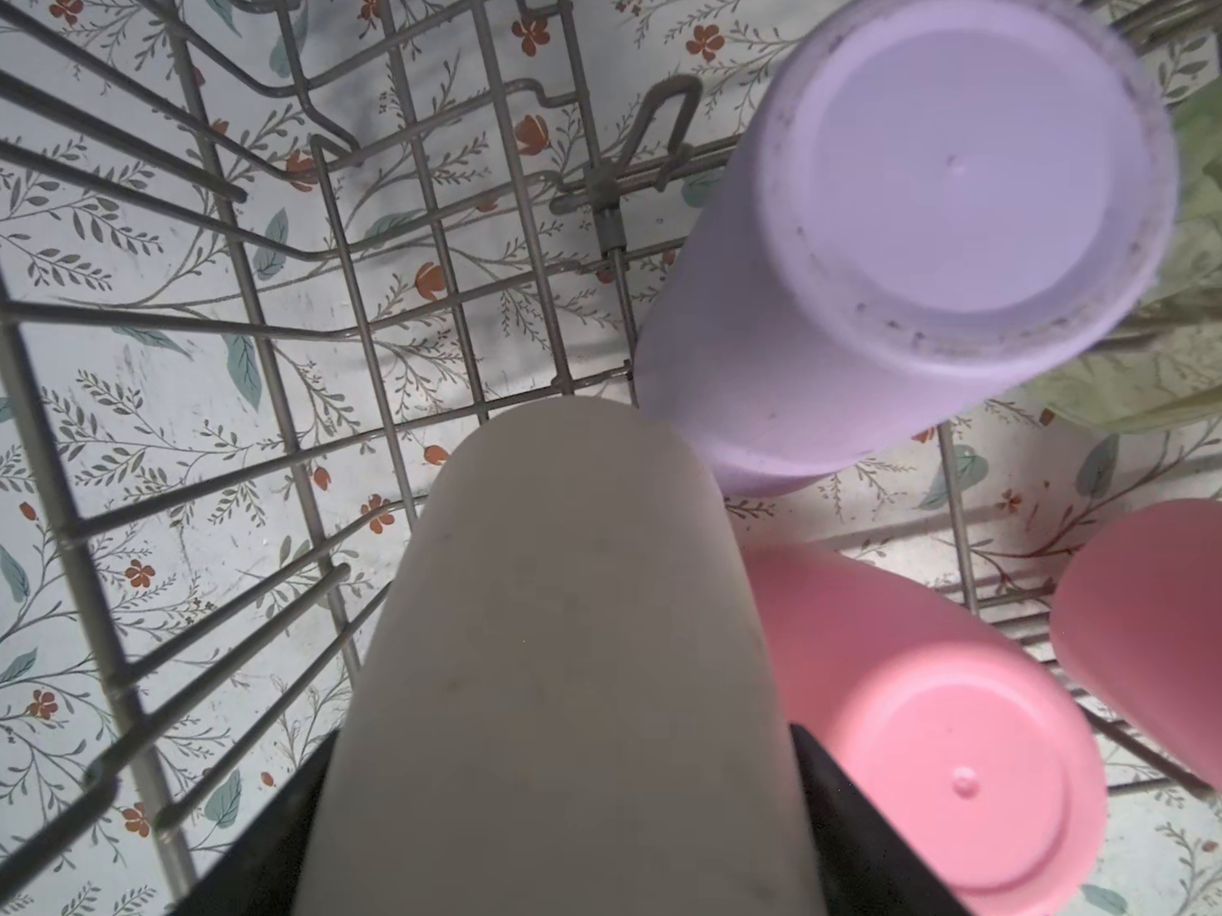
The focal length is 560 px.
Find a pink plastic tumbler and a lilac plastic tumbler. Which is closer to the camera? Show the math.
Pink plastic tumbler: pixel (954, 732), depth: about 11.7 cm
Lilac plastic tumbler: pixel (926, 240), depth: about 8.0 cm
Compare the depths: 8.0 < 11.7
Answer: lilac plastic tumbler
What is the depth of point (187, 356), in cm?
26.6
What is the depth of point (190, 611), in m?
0.279
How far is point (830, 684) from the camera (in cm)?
12.6
